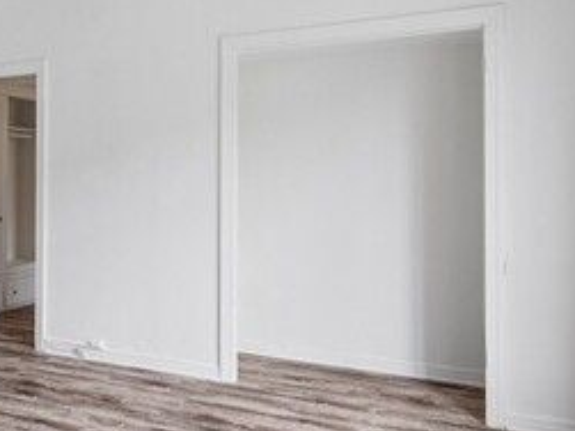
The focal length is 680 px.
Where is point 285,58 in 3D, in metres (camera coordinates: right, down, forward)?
(-0.04, -1.12, 4.84)

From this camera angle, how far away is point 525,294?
3769mm

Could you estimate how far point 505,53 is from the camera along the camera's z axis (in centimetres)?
370

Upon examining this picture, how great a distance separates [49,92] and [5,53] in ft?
1.77

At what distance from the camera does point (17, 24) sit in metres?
4.76

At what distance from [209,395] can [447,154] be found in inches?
84.0

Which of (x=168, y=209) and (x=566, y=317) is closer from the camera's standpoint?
(x=566, y=317)

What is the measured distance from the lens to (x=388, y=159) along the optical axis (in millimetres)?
4717

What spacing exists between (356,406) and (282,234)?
1397 mm

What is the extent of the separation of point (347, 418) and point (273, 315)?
1330 millimetres

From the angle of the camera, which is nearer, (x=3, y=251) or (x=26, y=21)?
(x=26, y=21)

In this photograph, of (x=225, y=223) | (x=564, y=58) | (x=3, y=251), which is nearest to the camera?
(x=564, y=58)

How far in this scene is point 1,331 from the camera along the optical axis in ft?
17.8

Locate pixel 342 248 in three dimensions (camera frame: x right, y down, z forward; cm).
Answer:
(34, 22, 486)

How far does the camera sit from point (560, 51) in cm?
363

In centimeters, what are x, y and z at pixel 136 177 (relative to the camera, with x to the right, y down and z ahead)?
(-104, -26, 449)

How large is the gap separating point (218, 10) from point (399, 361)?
2581mm

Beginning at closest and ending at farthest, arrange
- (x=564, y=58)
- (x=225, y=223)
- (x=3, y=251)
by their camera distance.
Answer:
(x=564, y=58)
(x=225, y=223)
(x=3, y=251)

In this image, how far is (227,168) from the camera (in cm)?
426

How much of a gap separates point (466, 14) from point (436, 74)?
0.86 meters

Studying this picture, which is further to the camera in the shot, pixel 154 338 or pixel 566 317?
pixel 154 338

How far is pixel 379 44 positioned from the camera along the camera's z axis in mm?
4346

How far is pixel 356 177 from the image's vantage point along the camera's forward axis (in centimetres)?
479
